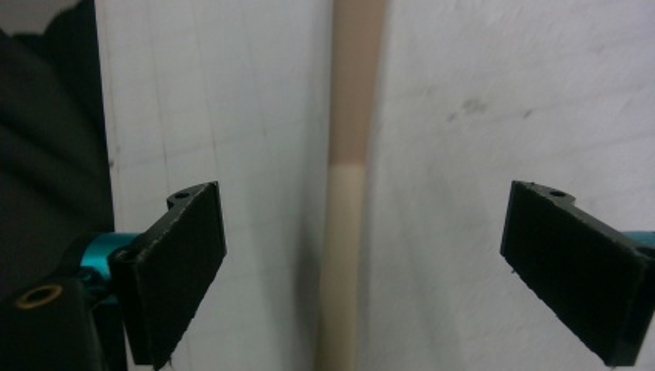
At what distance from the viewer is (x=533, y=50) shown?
140 mm

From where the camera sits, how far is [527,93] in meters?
0.14

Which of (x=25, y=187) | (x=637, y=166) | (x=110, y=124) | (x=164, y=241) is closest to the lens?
(x=164, y=241)

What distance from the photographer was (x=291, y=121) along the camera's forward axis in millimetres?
147

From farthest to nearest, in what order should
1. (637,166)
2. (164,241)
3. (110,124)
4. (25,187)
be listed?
1. (25,187)
2. (110,124)
3. (637,166)
4. (164,241)

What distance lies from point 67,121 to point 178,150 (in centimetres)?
14.8

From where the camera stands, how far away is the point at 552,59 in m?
0.14

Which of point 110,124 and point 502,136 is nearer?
point 502,136

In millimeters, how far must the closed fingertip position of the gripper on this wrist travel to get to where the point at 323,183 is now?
31

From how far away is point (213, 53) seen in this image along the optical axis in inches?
6.18

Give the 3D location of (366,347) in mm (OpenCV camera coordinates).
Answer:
(15, 62, 127)

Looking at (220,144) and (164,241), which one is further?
(220,144)

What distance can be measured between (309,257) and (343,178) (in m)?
0.04

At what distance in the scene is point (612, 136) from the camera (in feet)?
0.43

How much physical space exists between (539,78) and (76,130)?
0.922ft

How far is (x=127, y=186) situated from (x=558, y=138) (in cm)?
18.4

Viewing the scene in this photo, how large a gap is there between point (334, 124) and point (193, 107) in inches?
2.58

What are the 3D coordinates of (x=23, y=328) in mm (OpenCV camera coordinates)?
(-44, 21, 49)

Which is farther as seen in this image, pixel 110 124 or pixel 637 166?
pixel 110 124

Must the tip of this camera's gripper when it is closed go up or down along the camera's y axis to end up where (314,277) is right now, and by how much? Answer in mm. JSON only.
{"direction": "down", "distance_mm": 30}

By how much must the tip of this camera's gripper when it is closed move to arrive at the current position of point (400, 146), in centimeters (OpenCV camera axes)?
(2.2, -2.3, 2.7)

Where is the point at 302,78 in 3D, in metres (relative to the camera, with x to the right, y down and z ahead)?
(-0.011, -0.048, 0.150)

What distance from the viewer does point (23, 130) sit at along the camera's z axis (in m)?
0.23

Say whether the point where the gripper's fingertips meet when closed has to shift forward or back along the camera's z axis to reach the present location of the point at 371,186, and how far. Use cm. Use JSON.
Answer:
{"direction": "forward", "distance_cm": 2.5}

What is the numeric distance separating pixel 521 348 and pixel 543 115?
0.09 metres

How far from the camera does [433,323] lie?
0.414 ft

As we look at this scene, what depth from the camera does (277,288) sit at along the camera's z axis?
0.14 meters
